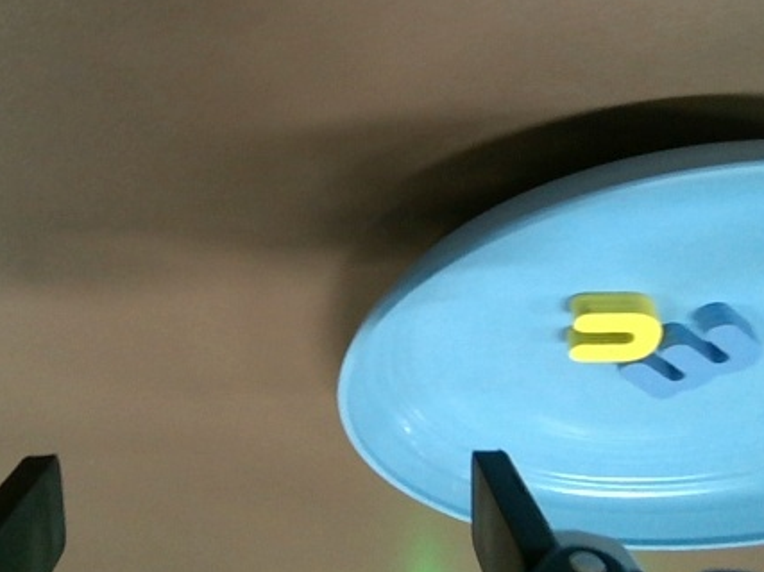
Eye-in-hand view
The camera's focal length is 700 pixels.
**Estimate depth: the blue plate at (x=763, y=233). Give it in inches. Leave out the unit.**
7

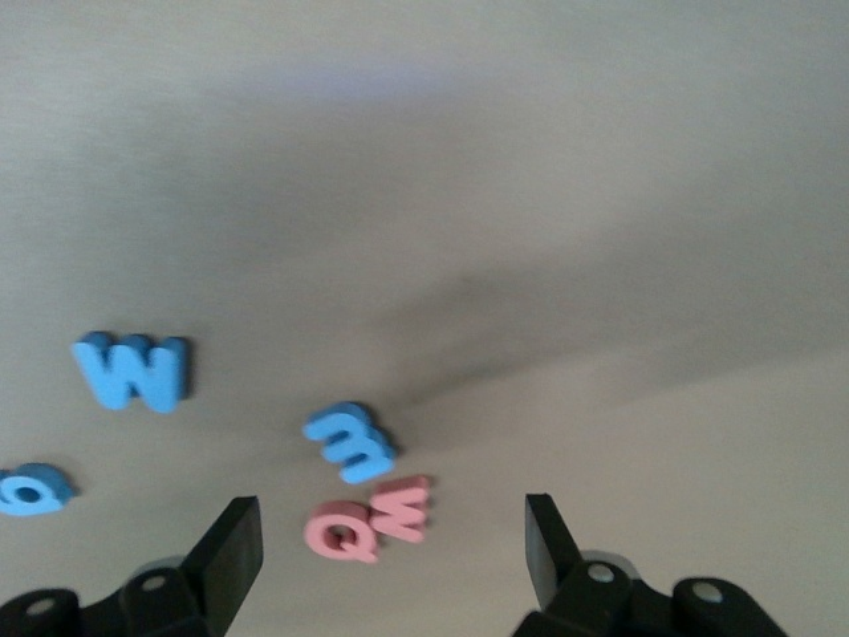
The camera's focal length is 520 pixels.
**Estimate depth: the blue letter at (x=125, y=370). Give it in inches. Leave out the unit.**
8

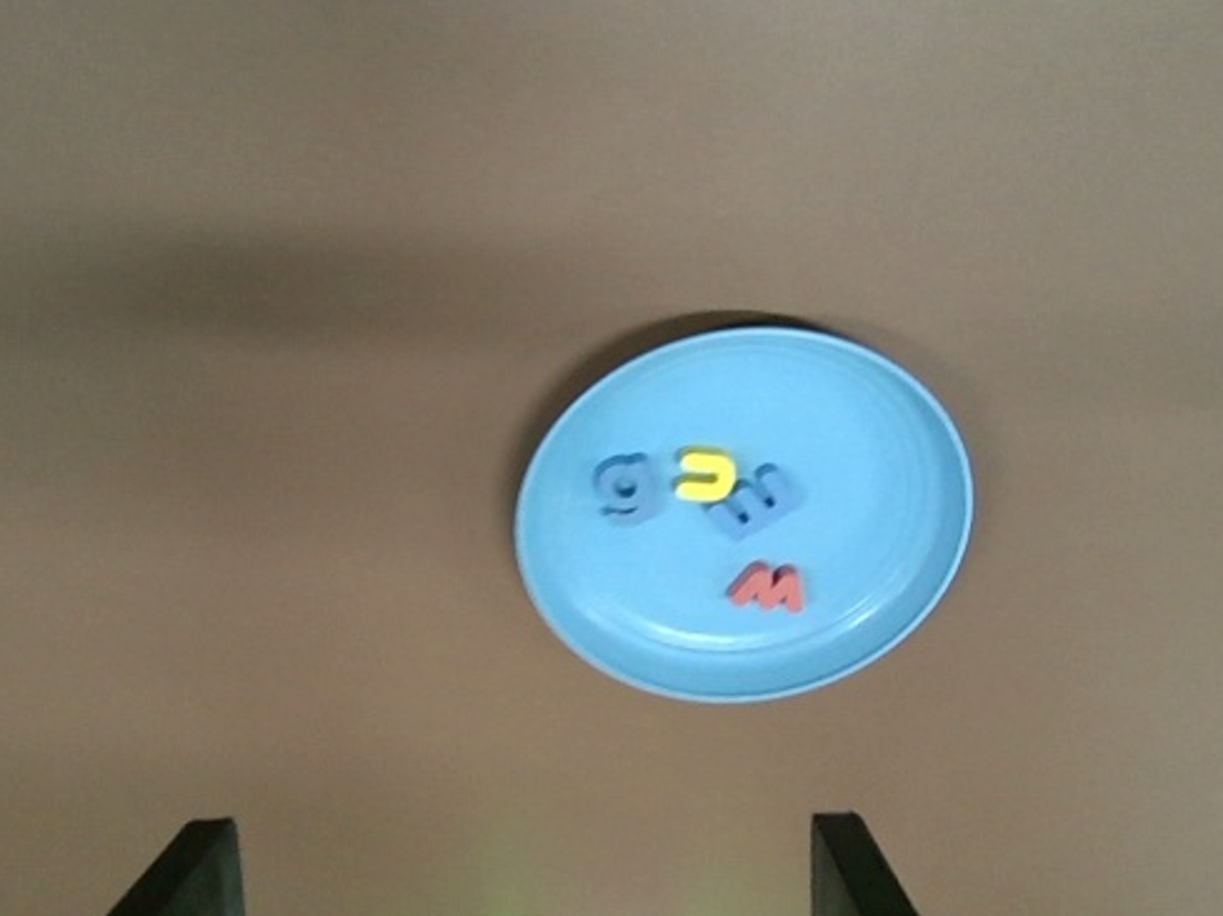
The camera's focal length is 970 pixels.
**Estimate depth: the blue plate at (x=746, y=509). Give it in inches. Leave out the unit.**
17

